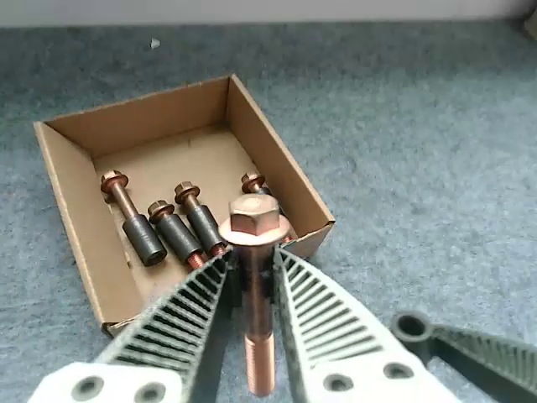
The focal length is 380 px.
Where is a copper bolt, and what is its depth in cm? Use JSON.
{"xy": [114, 182], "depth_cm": 27.9}
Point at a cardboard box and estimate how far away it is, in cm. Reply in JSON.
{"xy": [202, 133], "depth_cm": 33.5}
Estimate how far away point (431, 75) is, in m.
0.431
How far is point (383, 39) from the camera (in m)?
0.453
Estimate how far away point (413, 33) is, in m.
0.468
